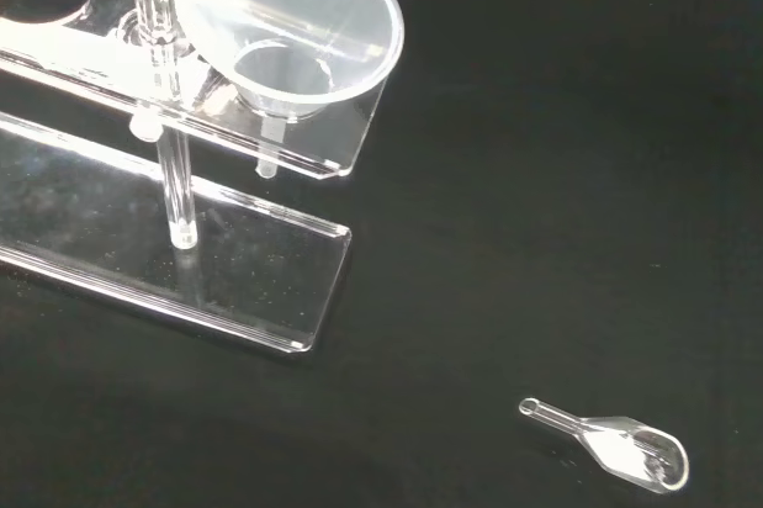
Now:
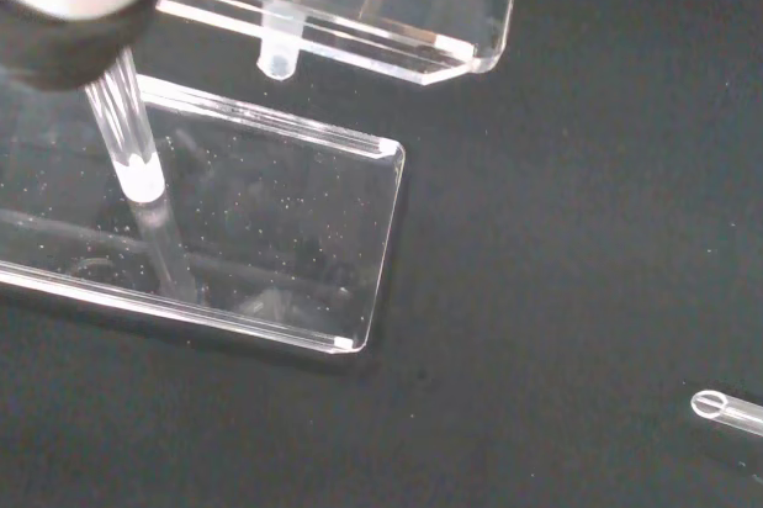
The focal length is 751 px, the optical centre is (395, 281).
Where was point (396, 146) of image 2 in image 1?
[346, 230]
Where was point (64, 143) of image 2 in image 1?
[140, 210]
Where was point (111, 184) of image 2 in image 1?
[164, 237]
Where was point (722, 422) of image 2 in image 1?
[536, 418]
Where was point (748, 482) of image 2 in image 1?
[553, 462]
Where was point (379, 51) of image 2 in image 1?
[302, 164]
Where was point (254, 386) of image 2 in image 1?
[237, 366]
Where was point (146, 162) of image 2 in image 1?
[188, 223]
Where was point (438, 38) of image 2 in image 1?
[325, 160]
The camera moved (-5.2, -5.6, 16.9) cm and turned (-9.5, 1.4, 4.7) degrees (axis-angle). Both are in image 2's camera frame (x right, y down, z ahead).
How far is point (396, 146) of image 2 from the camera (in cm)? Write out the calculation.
Same point in image 1: (346, 230)
Lens distortion: small
With the camera's turn undone = (346, 230) rotated by (9.5, -1.4, -4.7) degrees = (317, 107)
Parallax in x = 317 − 396 = -79 px
Pixels from centre = 317 − 395 = -78 px
Depth = (focal length × move right − pixels from centre × move ahead) ÷ parallax = (751 × (-5.2) − (-78) × 16.9) ÷ (-79) = (-3905.2 − (-1318.2)) ÷ (-79) = -2587 ÷ (-79) = 32.7 cm
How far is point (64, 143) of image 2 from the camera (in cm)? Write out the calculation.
Same point in image 1: (140, 210)
Lens distortion: small
With the camera's turn undone = (140, 210) rotated by (9.5, -1.4, -4.7) degrees = (101, 103)
Parallax in y = 103 − 143 = -40 px
Pixels from centre = 103 − 281 = -178 px
Depth = (focal length × move down − pixels from centre × move ahead) ÷ parallax = (751 × (-5.6) − (-178) × 16.9) ÷ (-40) = (-4205.6 − (-3008.2)) ÷ (-40) = -1197.4 ÷ (-40) = 29.9 cm
